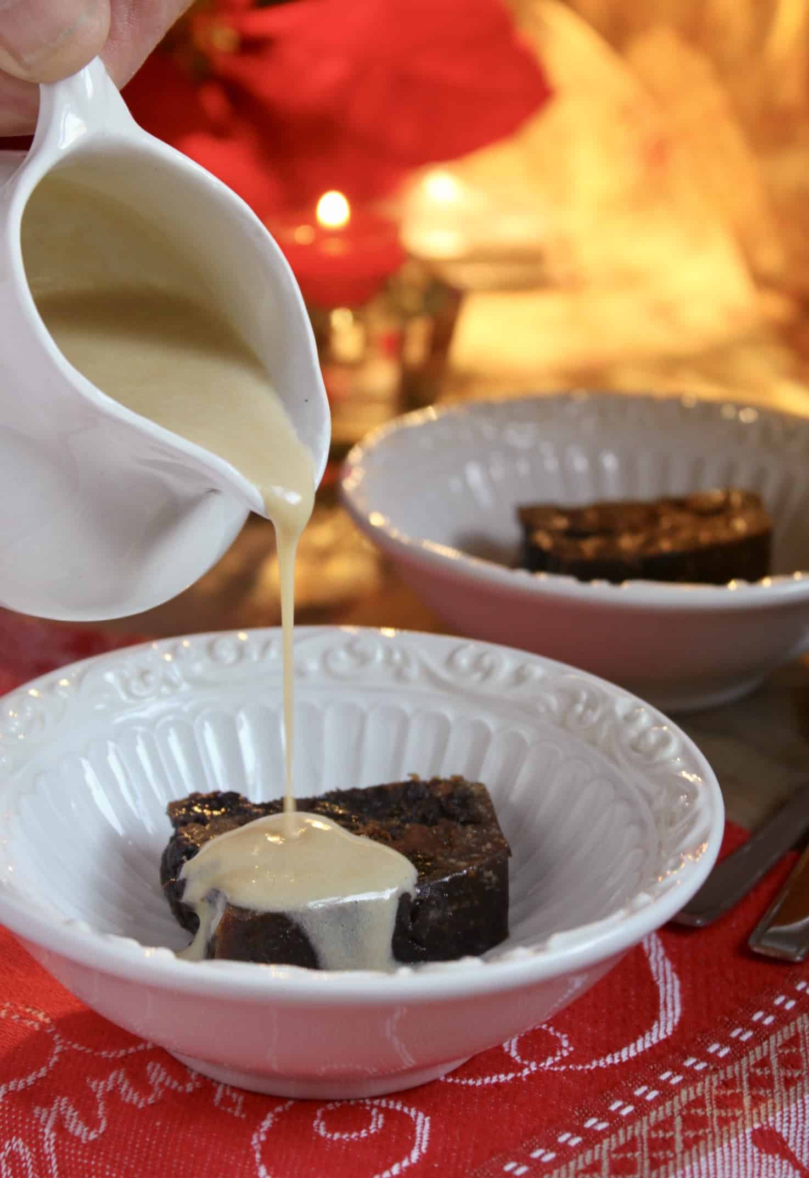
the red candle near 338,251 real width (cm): 5.0
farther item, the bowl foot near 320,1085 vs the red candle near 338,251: red candle
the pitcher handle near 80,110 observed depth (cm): 41.7
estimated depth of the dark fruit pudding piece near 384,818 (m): 0.495
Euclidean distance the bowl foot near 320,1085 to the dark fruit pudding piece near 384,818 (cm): 8.7
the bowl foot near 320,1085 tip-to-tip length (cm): 5.9
